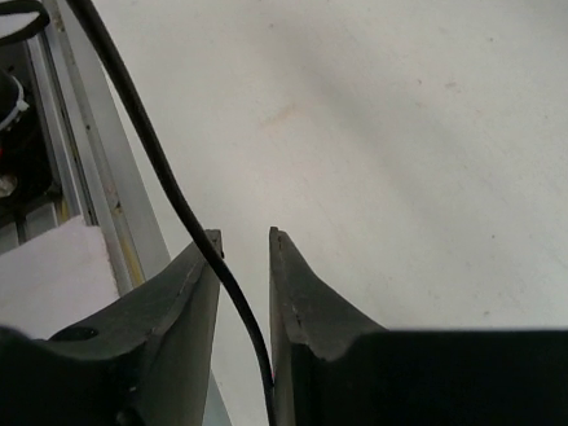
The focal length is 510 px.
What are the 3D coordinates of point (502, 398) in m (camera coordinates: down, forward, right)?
(0.012, 0.033, 0.014)

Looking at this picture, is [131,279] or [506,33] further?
[506,33]

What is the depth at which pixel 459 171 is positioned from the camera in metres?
0.287

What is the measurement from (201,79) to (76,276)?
0.164m

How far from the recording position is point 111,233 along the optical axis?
1.070ft

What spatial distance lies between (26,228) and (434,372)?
1.174 feet

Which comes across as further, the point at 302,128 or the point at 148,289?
the point at 302,128

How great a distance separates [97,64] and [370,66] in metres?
0.225

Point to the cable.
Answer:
(128, 89)

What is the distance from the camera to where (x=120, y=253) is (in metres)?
0.317

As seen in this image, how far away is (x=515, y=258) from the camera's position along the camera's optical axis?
0.848 ft

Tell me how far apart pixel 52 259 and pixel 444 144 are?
0.253 meters

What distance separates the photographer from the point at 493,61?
31.7 cm

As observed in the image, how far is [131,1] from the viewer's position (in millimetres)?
433

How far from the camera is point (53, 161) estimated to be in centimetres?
35.7

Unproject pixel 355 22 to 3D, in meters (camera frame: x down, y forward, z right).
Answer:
(-0.137, 0.360, 0.051)

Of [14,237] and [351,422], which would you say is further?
[14,237]

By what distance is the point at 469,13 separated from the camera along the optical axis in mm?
341
